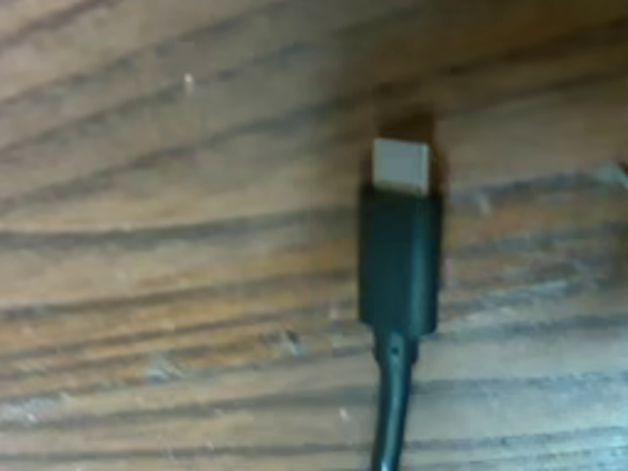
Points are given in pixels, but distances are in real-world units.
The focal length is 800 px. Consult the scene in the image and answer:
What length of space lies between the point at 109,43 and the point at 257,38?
0.86 inches

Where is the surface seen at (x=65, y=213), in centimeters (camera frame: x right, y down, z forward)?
(-3.7, -0.3, 13.1)

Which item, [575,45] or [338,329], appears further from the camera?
[338,329]

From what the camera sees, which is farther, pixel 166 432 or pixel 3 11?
pixel 166 432

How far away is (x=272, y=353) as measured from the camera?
12.9 centimetres

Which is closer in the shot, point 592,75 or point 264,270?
point 592,75

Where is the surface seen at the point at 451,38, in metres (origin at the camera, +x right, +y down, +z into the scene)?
(0.018, -0.025, 0.102)

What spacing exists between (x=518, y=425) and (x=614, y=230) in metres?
0.035

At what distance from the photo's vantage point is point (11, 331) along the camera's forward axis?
14.4 centimetres

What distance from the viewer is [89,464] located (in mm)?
151

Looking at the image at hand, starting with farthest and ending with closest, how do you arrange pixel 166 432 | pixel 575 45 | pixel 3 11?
pixel 166 432 > pixel 3 11 > pixel 575 45

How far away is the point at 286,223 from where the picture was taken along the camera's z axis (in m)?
0.120

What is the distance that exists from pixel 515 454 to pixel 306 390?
0.035 m

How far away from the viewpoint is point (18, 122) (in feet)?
0.418

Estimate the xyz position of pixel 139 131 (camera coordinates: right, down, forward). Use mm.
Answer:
(-24, -15, 122)

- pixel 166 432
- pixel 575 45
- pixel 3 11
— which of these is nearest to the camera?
pixel 575 45

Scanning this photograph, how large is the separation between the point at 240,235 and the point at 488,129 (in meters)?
0.041

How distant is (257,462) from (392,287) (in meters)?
0.047

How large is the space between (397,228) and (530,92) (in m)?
0.025

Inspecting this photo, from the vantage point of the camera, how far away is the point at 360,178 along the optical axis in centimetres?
11.3

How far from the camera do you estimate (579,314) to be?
11.0 centimetres

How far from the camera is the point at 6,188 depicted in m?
0.133

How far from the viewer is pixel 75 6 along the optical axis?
11.8 cm
